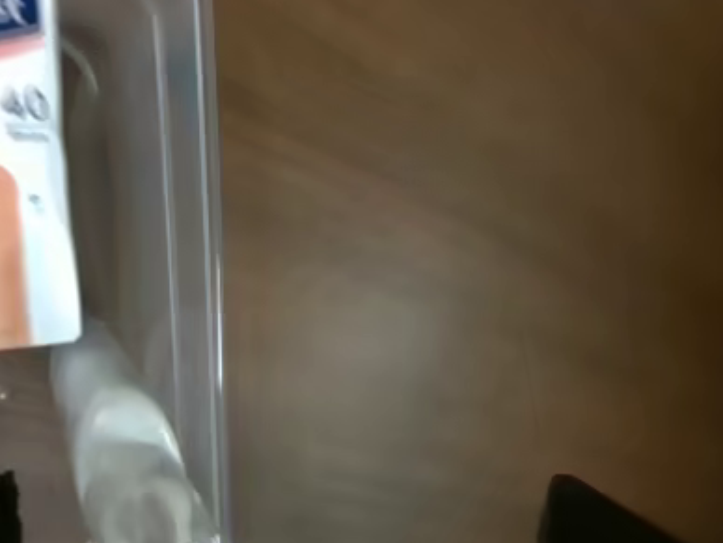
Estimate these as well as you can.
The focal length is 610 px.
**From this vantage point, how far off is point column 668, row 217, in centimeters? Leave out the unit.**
44.9

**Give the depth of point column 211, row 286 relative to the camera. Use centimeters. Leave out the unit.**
27.8

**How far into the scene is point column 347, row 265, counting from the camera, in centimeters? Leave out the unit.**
31.5

